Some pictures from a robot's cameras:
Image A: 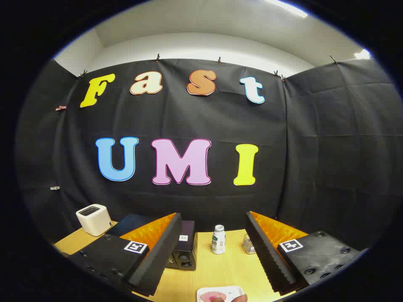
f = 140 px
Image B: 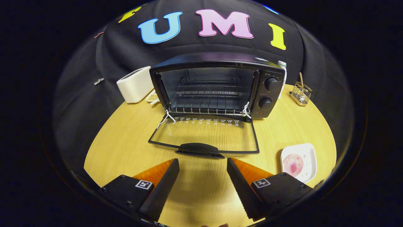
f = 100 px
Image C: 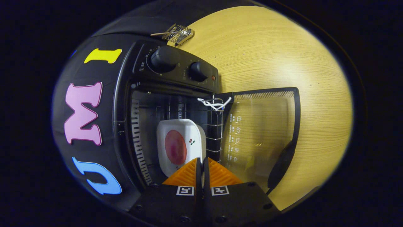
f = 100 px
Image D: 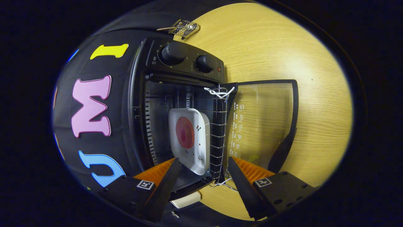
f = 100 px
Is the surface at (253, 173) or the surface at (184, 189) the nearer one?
The surface at (253, 173)

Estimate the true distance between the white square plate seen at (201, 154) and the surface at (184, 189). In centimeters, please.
Approximately 10.9 cm

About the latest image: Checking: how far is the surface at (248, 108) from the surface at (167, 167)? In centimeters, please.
Approximately 19.3 cm

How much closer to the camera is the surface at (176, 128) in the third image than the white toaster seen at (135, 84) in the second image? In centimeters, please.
19.4 cm

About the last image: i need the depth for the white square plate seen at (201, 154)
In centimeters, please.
Approximately 17.7 cm

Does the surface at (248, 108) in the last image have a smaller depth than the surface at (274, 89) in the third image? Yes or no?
No

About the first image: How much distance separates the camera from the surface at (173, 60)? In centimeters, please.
Approximately 80.9 cm

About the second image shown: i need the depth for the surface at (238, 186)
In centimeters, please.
Approximately 8.1 cm

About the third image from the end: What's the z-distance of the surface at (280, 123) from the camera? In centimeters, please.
Approximately 28.5 cm

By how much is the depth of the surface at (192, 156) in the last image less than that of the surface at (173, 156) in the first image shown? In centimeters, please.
61.2 cm

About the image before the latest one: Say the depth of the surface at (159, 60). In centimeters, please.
Approximately 9.3 cm

